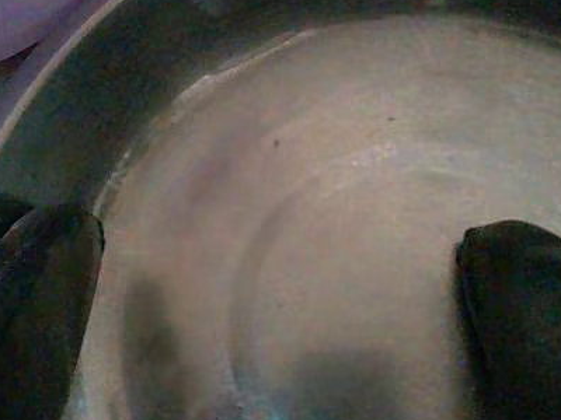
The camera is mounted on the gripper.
Give the depth of the spot at <84, 247> relative to the camera.
89 mm
Give the depth of the steel plate located at <330, 192> relative to the camera.
110 mm
Give the depth of the spot at <490, 80> relative to the camera.
112 mm
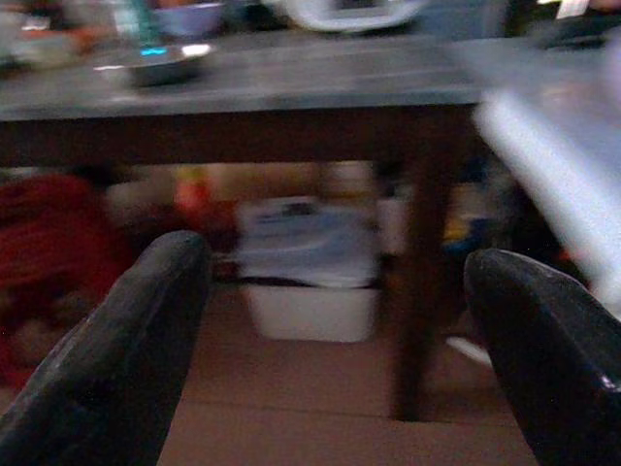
Give the depth of the white bin located at <309, 282> relative to the camera.
898 mm
Give the depth of the spot at <168, 275> relative to the camera.
76 mm
Give the depth of the spot at <514, 138> relative to the camera.
326 mm
